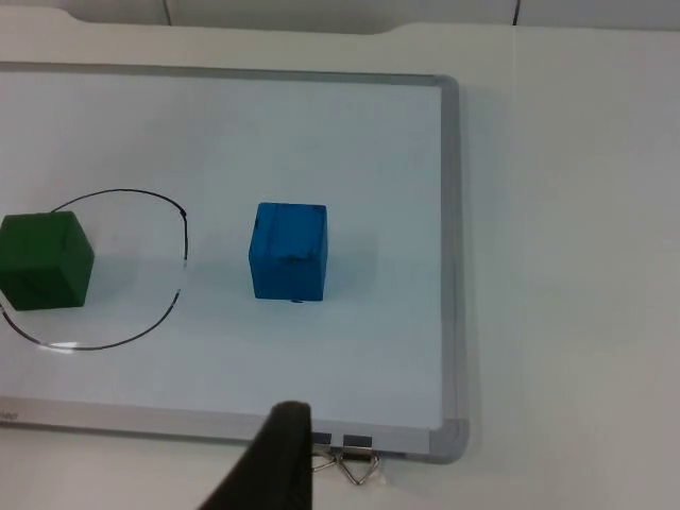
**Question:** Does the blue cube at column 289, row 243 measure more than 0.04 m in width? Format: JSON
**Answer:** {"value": true}

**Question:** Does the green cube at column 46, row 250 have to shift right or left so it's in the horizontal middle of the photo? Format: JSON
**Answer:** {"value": "right"}

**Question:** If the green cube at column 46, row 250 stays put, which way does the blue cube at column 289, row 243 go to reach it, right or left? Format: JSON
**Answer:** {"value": "left"}

